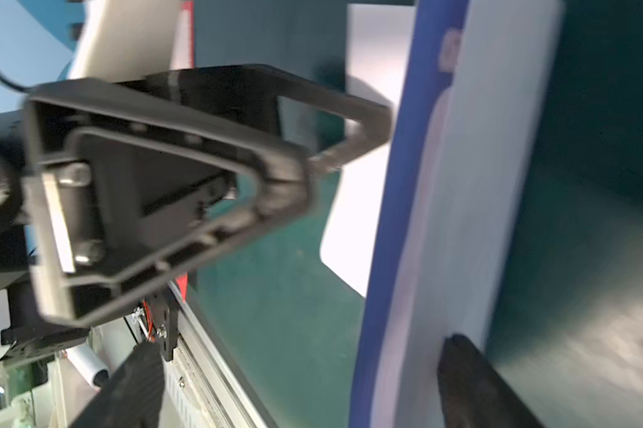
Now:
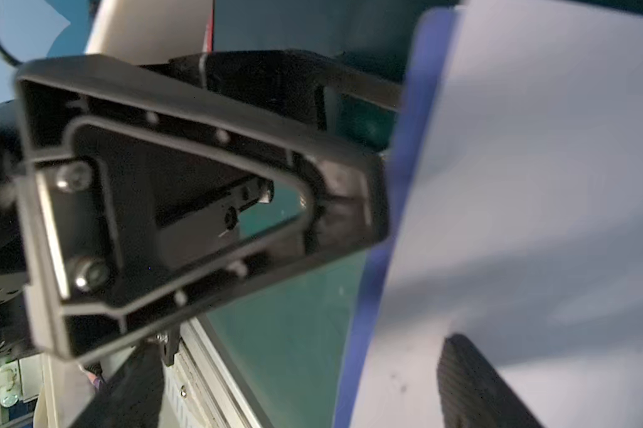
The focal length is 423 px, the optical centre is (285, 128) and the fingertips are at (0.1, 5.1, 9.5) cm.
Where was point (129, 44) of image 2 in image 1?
[110, 65]
